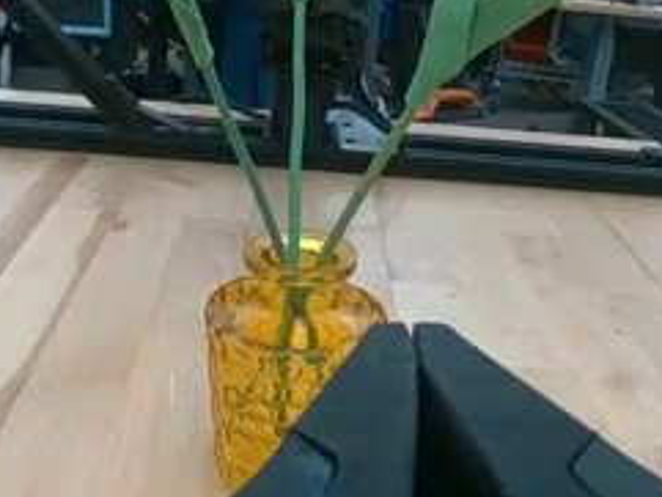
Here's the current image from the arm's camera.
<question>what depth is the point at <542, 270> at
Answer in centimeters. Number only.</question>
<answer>60.6</answer>
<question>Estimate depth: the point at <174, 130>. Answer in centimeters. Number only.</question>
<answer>74.9</answer>
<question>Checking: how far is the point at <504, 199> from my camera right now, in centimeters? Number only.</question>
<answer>72.8</answer>
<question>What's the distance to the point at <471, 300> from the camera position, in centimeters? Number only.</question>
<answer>55.1</answer>
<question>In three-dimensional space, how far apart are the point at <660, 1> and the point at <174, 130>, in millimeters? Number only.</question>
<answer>2846</answer>
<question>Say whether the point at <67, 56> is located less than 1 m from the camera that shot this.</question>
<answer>Yes.</answer>
